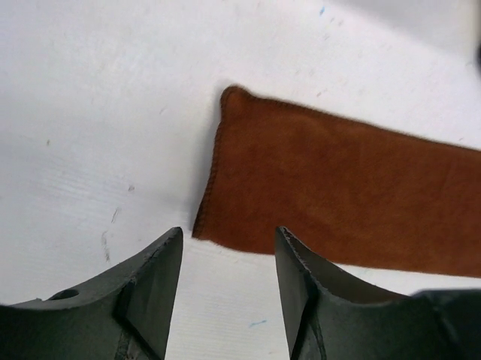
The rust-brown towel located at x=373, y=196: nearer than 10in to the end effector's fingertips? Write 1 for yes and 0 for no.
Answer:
1
